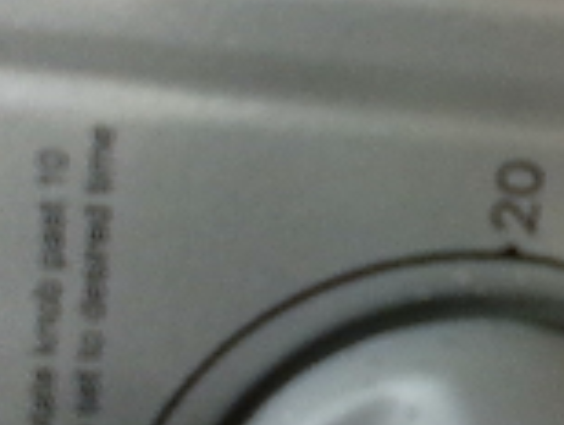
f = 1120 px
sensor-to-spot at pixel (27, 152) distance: 63 mm
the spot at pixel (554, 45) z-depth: 61 mm
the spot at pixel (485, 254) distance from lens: 63 mm
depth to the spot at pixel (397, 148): 62 mm
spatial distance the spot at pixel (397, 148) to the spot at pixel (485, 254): 8 mm
